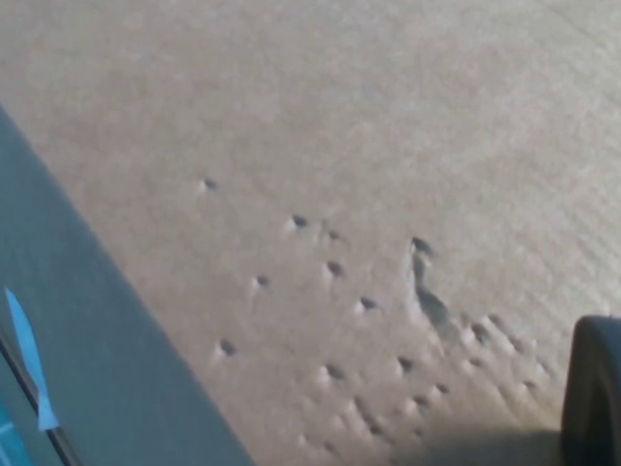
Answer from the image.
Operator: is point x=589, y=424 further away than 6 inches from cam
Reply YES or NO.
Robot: NO.
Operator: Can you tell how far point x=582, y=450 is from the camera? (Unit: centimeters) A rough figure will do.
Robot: Approx. 11 centimeters.
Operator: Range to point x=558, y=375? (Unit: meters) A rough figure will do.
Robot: Approx. 0.12 meters.
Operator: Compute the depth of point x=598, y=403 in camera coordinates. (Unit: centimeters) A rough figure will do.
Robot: Approx. 10 centimeters.
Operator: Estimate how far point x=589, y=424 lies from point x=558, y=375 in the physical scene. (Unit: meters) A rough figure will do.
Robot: Approx. 0.02 meters.
